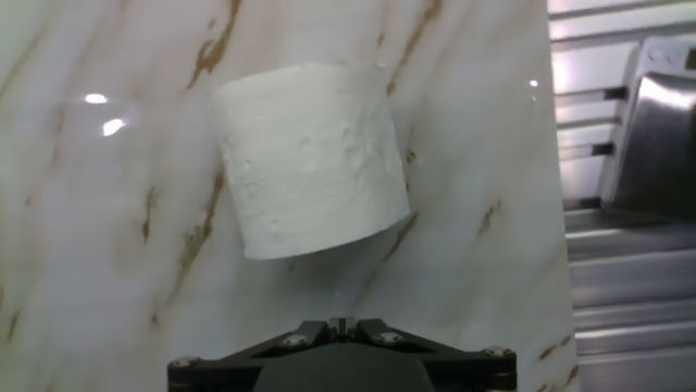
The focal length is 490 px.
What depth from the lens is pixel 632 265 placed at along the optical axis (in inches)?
14.77

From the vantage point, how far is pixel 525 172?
0.37 meters

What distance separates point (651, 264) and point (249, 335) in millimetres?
318

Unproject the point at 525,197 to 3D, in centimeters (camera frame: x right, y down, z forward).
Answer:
(13.2, 0.5, 37.3)

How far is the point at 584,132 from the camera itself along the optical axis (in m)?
0.36

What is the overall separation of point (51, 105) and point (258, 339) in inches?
9.82

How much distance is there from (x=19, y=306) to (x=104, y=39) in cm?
23.4

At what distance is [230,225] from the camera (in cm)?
39.3

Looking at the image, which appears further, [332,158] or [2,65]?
[2,65]

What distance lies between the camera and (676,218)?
1.156 ft

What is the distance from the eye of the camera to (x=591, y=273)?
37.8cm

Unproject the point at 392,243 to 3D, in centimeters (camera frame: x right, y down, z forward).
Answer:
(3.2, 4.1, 38.5)

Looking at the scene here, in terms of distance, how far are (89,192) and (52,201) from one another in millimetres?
33

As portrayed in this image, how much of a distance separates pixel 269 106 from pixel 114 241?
0.21m

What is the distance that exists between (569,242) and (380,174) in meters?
0.17

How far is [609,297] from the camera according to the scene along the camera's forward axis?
1.245 feet

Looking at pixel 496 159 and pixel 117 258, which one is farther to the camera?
pixel 117 258

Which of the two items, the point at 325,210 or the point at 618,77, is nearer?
the point at 325,210

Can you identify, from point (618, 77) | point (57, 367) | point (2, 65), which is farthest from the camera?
point (57, 367)

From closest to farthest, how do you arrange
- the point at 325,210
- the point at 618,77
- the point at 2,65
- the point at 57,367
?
the point at 325,210 → the point at 618,77 → the point at 2,65 → the point at 57,367

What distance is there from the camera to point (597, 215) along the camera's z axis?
37.2 centimetres

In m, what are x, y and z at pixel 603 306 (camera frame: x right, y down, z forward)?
(0.194, 0.088, 0.381)

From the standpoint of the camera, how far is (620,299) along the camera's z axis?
1.244 ft
